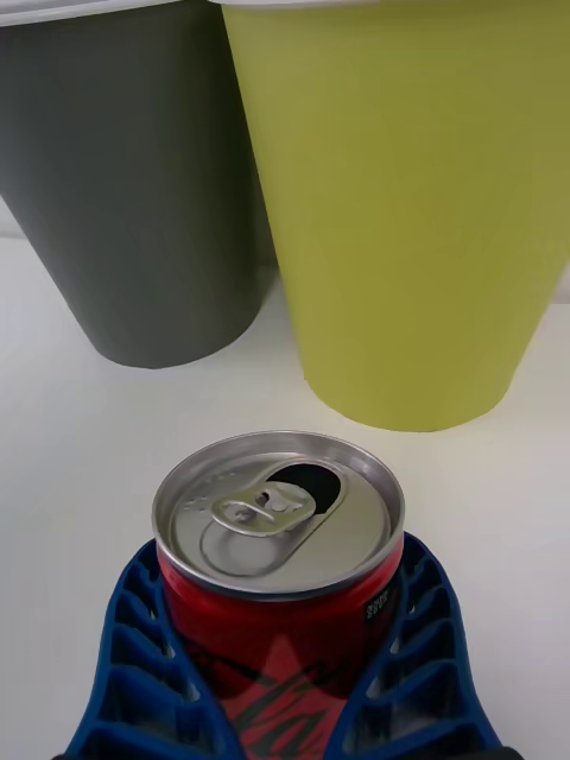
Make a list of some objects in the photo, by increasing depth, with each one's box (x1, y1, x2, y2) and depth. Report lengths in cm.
1. yellow-green bin: [223, 0, 570, 431], 17.4 cm
2. dark gray bin: [0, 0, 261, 368], 25.8 cm

